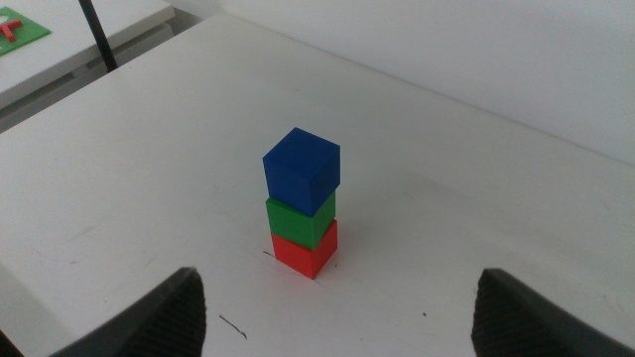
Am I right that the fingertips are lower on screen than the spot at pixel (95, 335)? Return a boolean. False
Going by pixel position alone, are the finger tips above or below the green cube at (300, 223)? Below
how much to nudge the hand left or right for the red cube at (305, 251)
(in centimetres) 2.1 to the left
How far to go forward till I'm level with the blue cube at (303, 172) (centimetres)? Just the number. 25.3
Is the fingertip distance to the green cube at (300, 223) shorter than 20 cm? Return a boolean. False
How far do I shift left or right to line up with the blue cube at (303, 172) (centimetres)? 2.0 to the left
